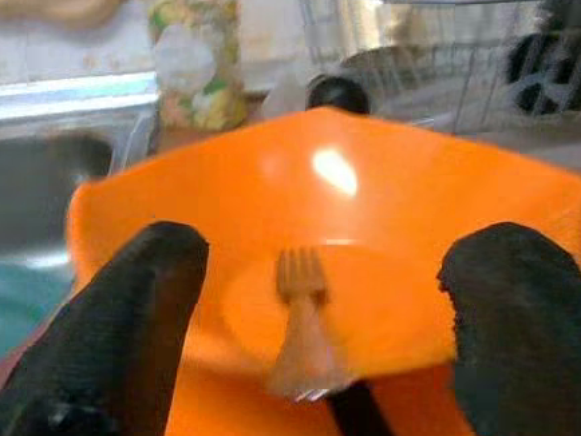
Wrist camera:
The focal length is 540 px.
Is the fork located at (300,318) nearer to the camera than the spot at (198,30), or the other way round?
fork located at (300,318)

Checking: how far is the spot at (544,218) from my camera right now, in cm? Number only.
21.7

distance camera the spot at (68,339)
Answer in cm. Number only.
6.7

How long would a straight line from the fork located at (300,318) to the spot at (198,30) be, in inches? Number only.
12.5

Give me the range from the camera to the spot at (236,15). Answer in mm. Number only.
479

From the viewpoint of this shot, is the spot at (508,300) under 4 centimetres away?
No

